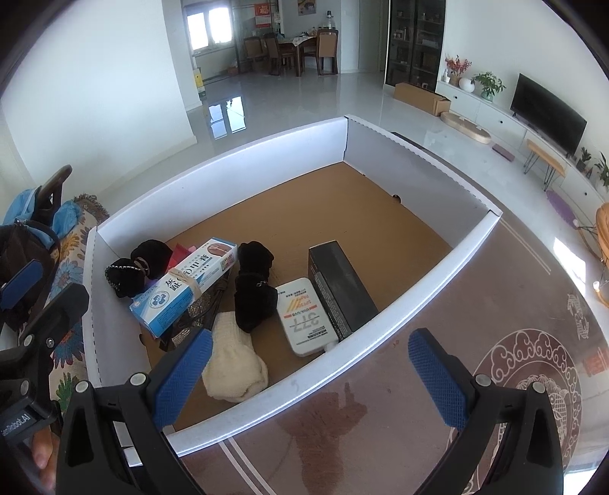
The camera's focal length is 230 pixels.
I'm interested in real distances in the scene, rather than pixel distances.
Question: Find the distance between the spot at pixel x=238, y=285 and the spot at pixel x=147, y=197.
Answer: Approximately 195 millimetres.

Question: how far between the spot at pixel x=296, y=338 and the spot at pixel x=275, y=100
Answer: Approximately 2827 millimetres.

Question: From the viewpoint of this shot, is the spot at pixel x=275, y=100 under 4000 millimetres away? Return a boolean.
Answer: True

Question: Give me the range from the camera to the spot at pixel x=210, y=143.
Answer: Approximately 1654 millimetres.

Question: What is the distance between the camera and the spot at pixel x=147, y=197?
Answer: Approximately 272 millimetres.

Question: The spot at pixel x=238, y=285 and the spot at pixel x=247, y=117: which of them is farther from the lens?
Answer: The spot at pixel x=247, y=117.

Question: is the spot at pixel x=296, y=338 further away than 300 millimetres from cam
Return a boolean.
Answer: False

